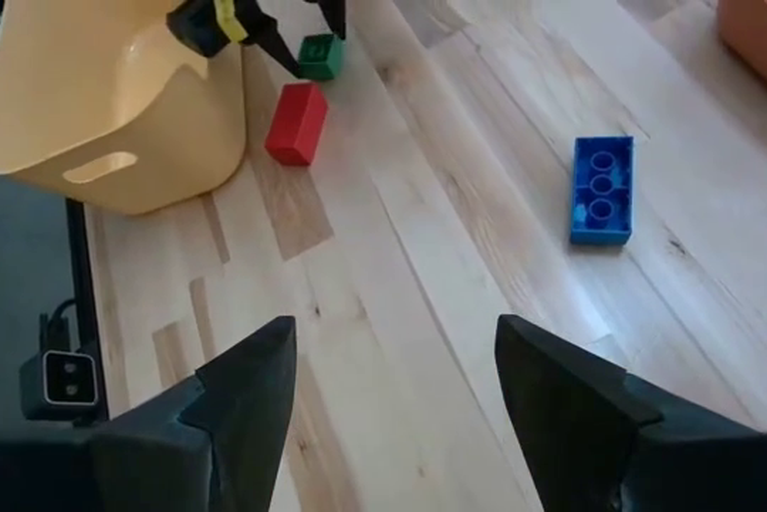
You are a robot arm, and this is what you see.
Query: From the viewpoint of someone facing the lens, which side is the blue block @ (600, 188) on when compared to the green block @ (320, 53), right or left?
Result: Left.
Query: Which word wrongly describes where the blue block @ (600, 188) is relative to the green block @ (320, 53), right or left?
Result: Left.
